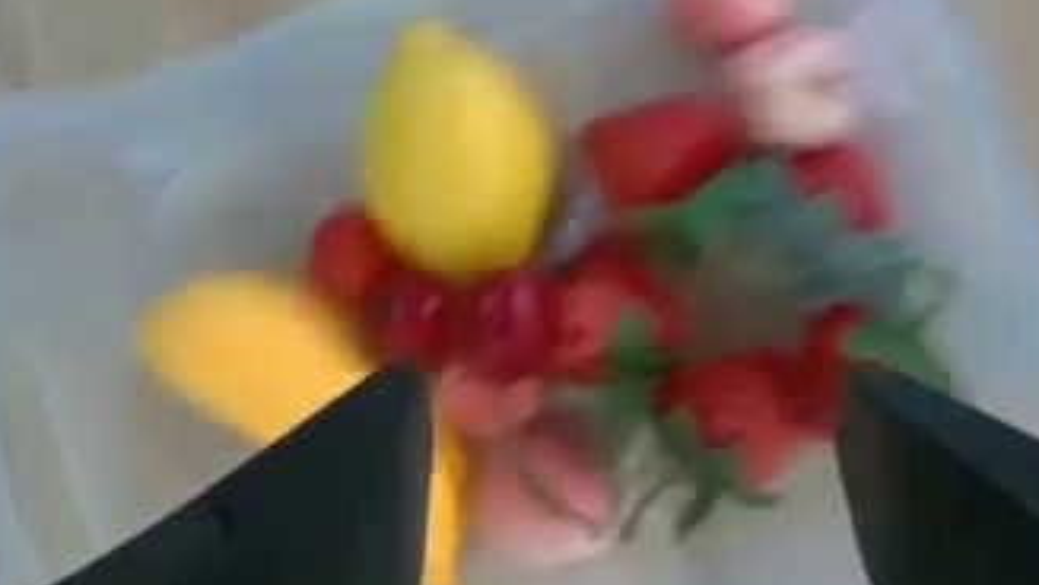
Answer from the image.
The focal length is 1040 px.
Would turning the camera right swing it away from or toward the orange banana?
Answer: away from
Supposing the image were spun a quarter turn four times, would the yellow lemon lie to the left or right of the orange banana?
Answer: right
